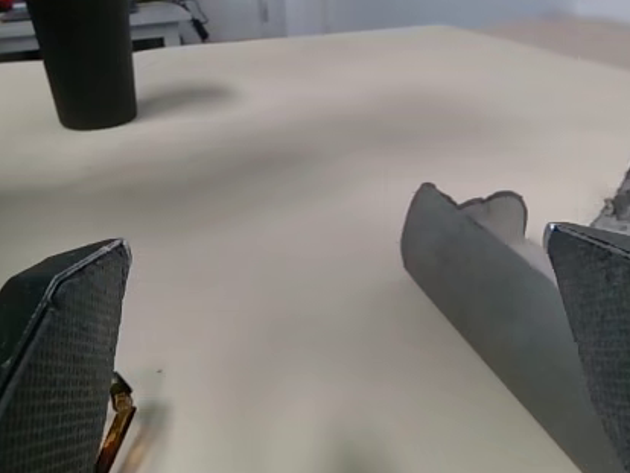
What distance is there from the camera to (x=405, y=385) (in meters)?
0.185

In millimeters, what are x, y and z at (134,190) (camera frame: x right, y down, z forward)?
(-100, -26, 326)

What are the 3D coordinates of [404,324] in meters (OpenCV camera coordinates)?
(0.031, 0.031, 0.213)

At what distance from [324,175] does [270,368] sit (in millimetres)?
165

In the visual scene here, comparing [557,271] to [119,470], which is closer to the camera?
[557,271]

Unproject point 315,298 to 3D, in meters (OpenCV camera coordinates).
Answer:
(0.000, 0.023, 0.228)

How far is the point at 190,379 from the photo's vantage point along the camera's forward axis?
0.618 feet

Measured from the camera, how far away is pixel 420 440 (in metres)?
0.165

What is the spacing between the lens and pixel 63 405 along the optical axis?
0.070m

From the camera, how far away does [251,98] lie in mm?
493

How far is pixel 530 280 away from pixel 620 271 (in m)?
0.093

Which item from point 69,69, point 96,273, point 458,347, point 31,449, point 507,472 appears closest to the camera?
point 31,449

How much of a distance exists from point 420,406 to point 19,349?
13.5 cm

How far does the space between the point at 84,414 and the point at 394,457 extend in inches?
4.08

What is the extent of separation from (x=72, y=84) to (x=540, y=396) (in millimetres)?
376

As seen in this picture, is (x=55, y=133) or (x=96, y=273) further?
(x=55, y=133)

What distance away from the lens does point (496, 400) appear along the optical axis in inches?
7.02

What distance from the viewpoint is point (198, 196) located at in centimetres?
31.7

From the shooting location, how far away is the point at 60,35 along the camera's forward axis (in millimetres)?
395

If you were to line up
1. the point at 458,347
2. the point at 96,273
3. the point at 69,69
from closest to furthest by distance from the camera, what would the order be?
1. the point at 96,273
2. the point at 458,347
3. the point at 69,69

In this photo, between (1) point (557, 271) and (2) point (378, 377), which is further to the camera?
(2) point (378, 377)

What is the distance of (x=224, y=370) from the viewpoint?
192mm

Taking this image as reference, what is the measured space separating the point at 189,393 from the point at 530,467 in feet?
0.320
